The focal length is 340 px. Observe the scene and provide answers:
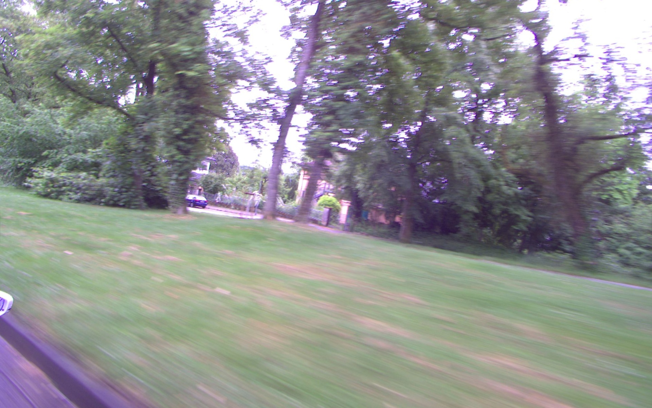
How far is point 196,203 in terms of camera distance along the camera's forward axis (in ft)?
128

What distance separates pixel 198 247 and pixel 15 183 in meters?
21.1

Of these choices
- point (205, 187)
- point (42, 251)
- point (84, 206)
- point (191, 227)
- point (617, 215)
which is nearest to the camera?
point (42, 251)

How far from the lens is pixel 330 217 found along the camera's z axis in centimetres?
3467

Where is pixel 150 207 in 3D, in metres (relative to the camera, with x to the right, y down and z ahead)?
(-9.62, -0.30, 18.24)

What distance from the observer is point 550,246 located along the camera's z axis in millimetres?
23204

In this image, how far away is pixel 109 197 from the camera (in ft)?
51.5

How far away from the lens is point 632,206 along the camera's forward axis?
90.5ft

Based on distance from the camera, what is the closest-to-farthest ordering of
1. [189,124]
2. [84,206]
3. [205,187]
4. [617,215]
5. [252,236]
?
[252,236], [189,124], [84,206], [617,215], [205,187]

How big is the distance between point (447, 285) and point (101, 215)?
11.3 meters

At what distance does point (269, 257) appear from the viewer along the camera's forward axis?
6.88 meters

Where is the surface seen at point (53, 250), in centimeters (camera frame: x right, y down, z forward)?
(-468, 61, 571)

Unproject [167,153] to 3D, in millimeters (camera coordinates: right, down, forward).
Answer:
(-5888, -2111, 12365)

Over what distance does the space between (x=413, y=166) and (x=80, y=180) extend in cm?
1818

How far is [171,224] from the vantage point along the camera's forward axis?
1032cm

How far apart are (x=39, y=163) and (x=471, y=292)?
24.4m

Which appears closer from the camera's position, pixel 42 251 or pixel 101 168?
pixel 42 251

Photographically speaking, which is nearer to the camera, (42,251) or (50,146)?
(42,251)

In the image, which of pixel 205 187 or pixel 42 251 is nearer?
pixel 42 251

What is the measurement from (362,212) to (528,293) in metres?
26.0

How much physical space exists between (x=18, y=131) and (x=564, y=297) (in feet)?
77.5

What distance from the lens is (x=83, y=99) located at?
14032 millimetres

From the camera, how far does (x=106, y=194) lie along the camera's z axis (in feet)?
51.9
